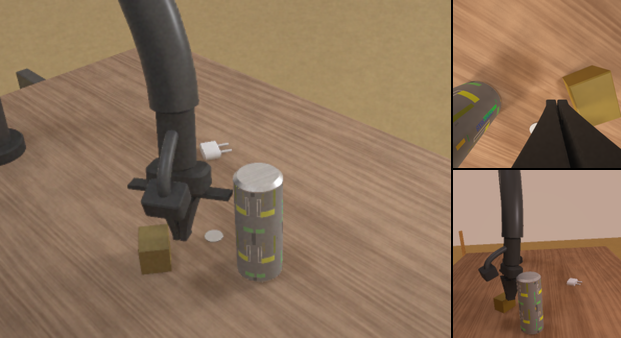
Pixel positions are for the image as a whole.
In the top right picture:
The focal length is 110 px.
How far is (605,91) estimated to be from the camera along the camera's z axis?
0.274 feet

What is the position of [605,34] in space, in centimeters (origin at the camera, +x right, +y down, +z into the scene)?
(7.1, -5.2, 10.3)

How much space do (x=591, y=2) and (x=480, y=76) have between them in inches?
5.49

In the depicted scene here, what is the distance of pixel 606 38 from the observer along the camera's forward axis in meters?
0.104

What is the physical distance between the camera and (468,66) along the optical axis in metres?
0.125

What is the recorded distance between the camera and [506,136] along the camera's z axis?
15.2 centimetres

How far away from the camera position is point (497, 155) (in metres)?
0.163

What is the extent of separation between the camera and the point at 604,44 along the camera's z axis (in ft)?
0.348

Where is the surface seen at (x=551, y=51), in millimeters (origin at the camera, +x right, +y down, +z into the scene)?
(17, -35, 113)

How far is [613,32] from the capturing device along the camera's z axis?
10.2 cm

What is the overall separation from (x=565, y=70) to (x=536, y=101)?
52mm

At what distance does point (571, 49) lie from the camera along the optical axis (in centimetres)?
11.0

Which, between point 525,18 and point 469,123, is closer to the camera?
point 469,123

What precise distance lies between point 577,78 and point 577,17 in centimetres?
6.1
